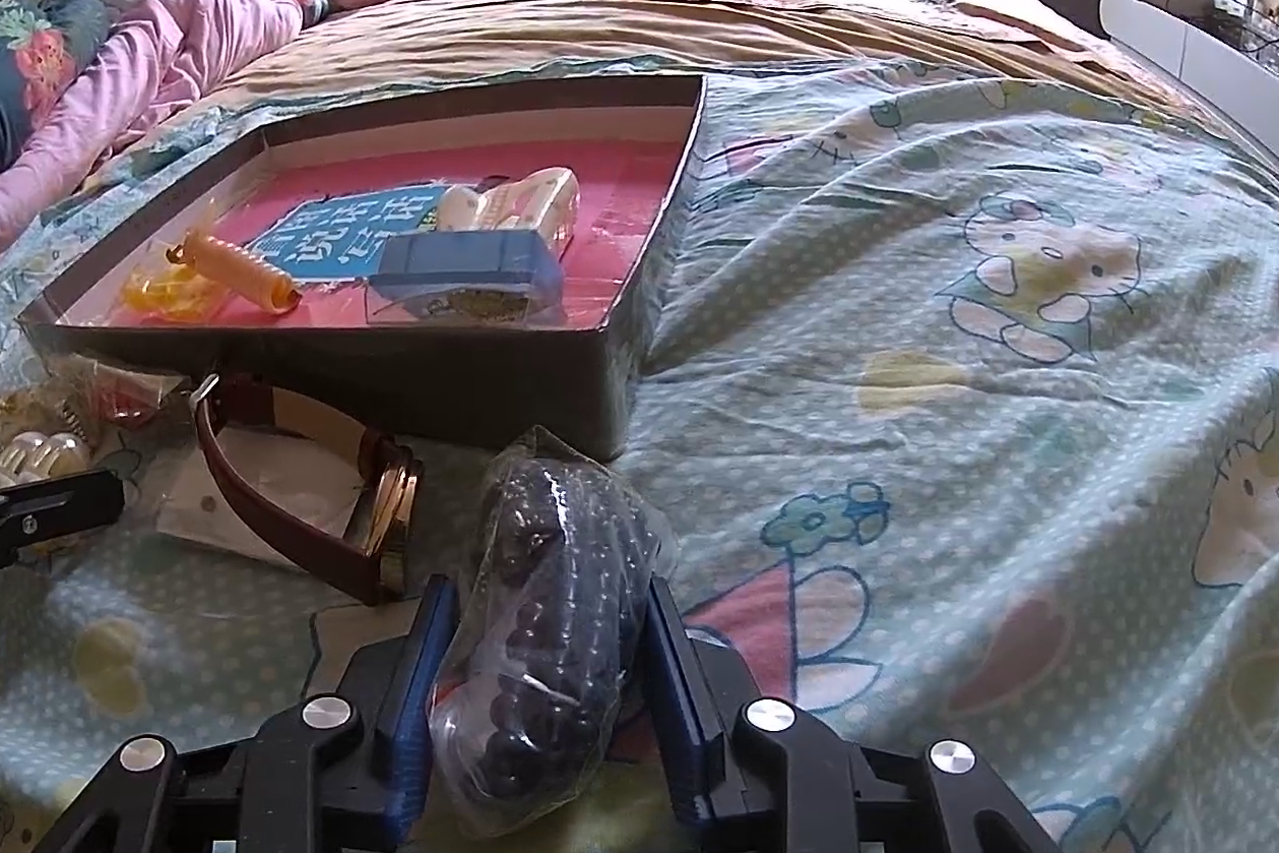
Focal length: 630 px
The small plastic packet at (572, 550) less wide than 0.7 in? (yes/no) No
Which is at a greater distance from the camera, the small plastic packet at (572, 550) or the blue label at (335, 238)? The more distant is the blue label.
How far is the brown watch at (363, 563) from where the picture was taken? 124 mm or so.
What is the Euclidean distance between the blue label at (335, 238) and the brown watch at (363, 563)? It's about 199 mm.
